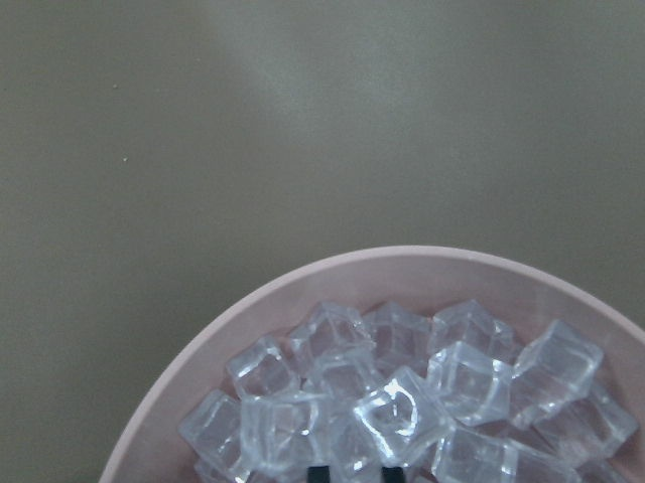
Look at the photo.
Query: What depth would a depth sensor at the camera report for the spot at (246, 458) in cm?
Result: 16.9 cm
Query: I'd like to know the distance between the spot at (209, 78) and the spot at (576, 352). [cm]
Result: 26.3 cm
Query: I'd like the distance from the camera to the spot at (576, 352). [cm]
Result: 16.4 cm
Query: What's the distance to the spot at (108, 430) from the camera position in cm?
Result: 23.5 cm
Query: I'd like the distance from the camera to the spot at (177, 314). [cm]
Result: 25.5 cm
